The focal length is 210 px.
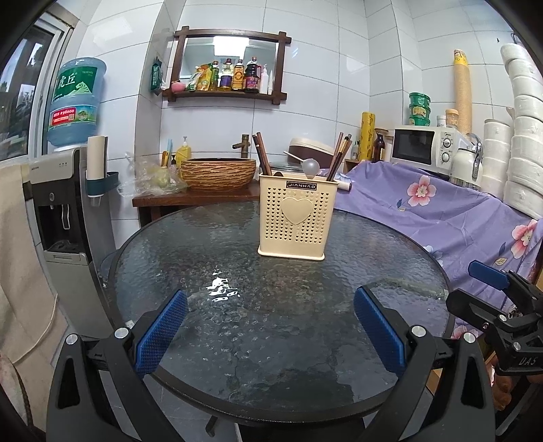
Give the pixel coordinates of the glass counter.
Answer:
[278,306]

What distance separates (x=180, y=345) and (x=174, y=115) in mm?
1310

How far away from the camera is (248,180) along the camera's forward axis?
0.992m

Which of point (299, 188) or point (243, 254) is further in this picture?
point (243, 254)

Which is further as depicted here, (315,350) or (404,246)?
(404,246)

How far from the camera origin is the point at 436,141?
0.720 m

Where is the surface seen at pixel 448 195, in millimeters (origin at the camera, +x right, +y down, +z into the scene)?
(748, -141, 630)

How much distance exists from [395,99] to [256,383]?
5.268ft

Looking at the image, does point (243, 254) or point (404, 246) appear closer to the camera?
point (243, 254)

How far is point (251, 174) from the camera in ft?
3.268

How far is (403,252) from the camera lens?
46.0 cm

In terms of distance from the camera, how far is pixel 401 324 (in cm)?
7.1

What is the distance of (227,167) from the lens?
2.846 feet

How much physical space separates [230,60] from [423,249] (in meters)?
1.365

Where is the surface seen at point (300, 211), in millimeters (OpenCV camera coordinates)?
(53, -31, 371)

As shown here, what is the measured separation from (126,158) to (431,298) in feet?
3.774

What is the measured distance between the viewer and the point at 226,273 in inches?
13.63

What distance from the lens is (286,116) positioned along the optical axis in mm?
1233

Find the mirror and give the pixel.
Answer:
(234, 58)
